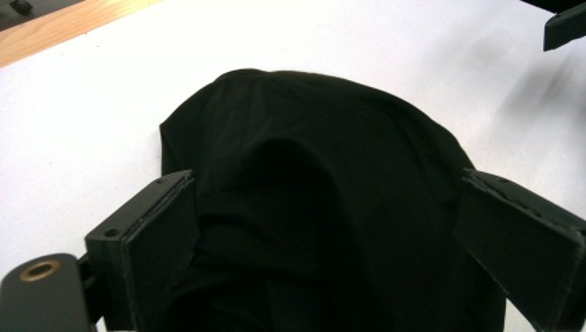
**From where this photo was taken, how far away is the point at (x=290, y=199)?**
17.4 cm

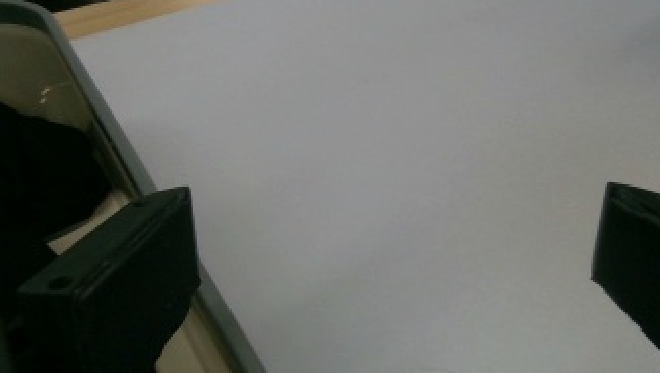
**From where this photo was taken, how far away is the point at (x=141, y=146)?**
28.2 cm

